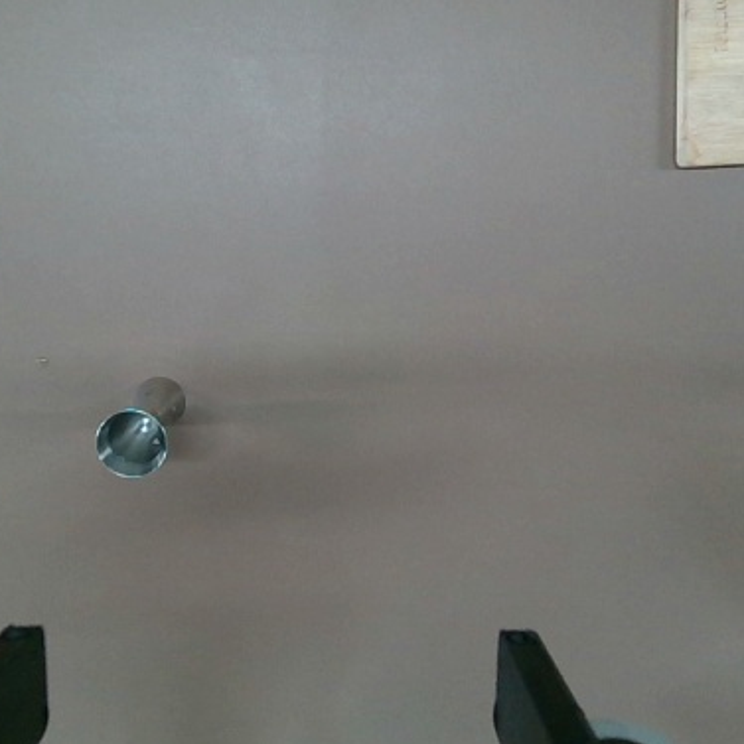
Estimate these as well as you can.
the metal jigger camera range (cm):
55
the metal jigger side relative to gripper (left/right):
left
